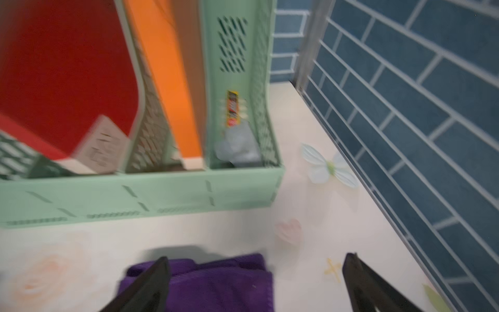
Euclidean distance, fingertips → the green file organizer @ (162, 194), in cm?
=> 14.5
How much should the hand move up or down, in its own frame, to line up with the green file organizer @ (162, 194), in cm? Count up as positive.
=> -3.3
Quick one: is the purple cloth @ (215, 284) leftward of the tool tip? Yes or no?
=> Yes.
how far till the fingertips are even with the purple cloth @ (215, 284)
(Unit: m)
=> 0.051
